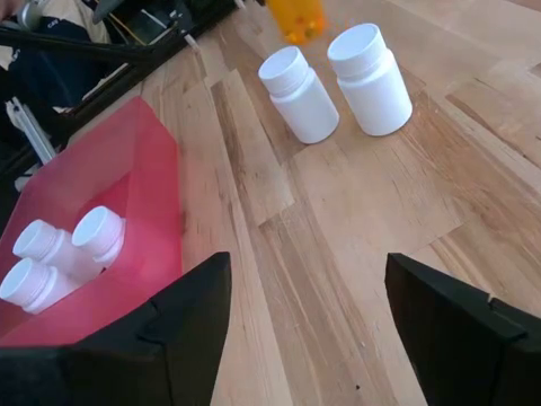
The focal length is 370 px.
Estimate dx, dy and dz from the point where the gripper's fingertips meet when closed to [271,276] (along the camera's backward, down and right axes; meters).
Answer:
(-0.141, 0.032, -0.013)

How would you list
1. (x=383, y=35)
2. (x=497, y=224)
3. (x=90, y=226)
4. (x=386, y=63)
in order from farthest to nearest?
1. (x=383, y=35)
2. (x=90, y=226)
3. (x=386, y=63)
4. (x=497, y=224)

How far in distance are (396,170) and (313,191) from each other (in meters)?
0.062

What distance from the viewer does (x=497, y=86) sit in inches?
9.42

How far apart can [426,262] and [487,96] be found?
12.7 cm

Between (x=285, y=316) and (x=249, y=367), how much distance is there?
0.036m

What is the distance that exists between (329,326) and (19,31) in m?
0.684

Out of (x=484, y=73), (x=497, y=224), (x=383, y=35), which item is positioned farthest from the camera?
(x=383, y=35)

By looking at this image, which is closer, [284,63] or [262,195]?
[284,63]

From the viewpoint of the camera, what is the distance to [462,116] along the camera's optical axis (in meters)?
0.241

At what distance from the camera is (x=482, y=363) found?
0.203ft

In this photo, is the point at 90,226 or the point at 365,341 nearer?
the point at 365,341

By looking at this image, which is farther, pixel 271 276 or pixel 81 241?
pixel 81 241

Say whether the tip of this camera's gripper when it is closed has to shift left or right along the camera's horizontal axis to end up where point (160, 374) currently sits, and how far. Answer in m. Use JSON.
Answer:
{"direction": "left", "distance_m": 0.031}

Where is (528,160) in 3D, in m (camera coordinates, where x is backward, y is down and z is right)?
(-0.199, -0.024, 0.144)

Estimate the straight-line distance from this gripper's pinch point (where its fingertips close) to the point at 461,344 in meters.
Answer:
0.048

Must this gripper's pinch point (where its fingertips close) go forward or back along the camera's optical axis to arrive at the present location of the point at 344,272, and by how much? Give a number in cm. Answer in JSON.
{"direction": "forward", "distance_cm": 11.3}

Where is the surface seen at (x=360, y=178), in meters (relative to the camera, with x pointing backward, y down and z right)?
(-0.258, -0.017, 0.064)

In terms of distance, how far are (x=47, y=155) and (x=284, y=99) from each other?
0.550 metres

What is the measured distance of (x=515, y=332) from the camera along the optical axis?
0.059m

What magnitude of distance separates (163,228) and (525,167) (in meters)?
0.259

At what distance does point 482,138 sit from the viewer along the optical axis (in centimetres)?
22.2

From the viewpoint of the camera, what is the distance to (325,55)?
38.2 cm

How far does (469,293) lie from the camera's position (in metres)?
0.076

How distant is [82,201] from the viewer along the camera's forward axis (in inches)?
18.70

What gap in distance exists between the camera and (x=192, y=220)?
337 millimetres

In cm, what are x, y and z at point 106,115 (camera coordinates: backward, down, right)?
(-68.1, -16.2, -30.3)
